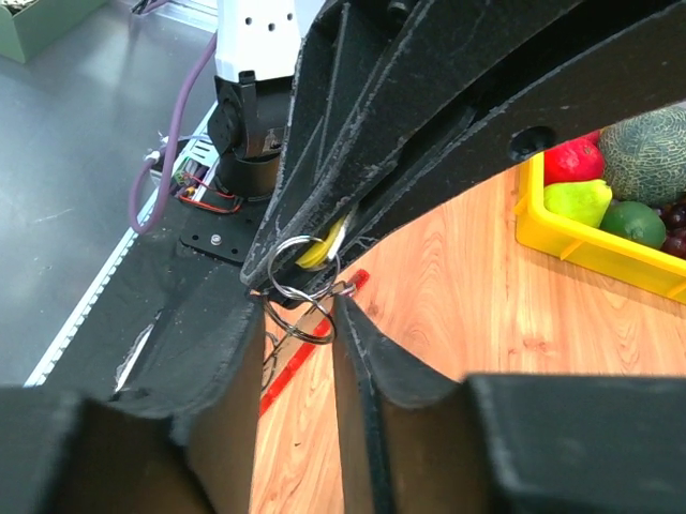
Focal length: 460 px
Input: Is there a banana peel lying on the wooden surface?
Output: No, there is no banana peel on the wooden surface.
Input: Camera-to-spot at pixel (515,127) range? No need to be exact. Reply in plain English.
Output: It's about 0.09 meters away.
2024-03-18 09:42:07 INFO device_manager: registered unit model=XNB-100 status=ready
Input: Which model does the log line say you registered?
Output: The log line gives the model as XNB-100.
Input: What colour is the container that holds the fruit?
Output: The container holding the fruit is yellow.
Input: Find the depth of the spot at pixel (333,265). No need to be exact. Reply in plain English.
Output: That's 0.12 meters.
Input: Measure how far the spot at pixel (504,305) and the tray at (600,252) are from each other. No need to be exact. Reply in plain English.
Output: Looks like 0.13 meters.
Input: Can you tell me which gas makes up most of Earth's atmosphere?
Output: Nitrogen makes up most of Earth's atmosphere, at about 78 percent.
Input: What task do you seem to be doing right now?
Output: I seem to be handling some metal rings with my gripper, together with another black gripper or arm.
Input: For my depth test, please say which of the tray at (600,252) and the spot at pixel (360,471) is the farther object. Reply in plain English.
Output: The tray at (600,252) is further.
